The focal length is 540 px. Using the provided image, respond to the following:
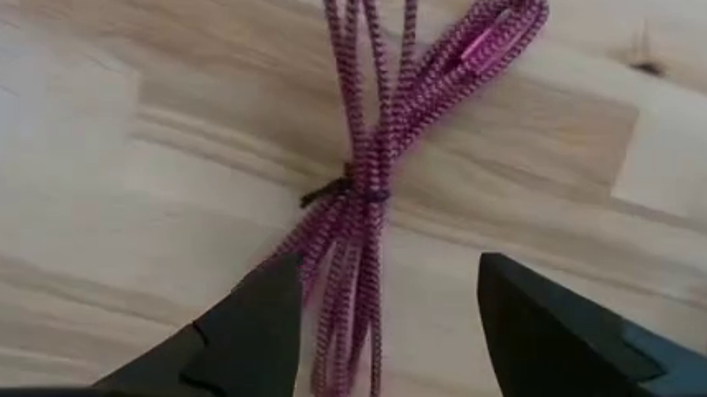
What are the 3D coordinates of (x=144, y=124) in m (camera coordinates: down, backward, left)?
(-0.025, -0.181, 0.071)

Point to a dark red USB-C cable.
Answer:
(376,168)

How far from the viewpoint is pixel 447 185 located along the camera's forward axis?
0.191m

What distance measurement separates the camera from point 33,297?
0.186 metres

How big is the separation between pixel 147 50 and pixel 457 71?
104 mm

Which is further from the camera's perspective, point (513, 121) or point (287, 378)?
point (513, 121)

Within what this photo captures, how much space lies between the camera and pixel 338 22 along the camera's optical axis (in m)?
0.175

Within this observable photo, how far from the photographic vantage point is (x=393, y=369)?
0.652 feet

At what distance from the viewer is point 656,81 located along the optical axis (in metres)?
0.191

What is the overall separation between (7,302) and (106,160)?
6.2 cm

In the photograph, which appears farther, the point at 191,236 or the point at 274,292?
the point at 191,236

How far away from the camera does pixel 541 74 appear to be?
7.39 inches

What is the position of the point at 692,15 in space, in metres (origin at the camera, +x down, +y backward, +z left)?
(-0.065, -0.188, -0.120)

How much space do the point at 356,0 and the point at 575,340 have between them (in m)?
0.138

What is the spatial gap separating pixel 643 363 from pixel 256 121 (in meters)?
0.145

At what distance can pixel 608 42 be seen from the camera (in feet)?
0.616

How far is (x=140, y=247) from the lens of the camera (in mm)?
186
